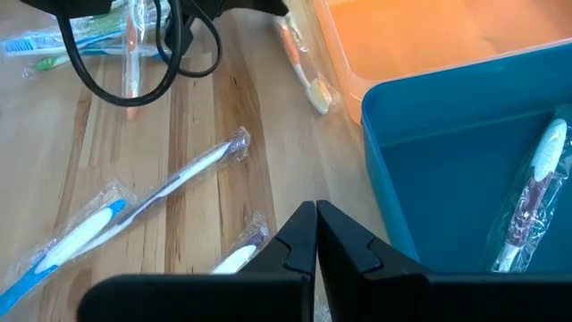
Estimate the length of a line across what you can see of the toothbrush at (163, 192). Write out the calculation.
Physical size ≈ 16.2 cm
Opposite edges: (73, 255), (248, 135)
Size in the image = √((248 - 73)² + (255 - 135)²) = 212 px
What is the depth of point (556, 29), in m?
0.263
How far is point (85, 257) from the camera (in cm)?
22.1
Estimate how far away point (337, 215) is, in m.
0.090
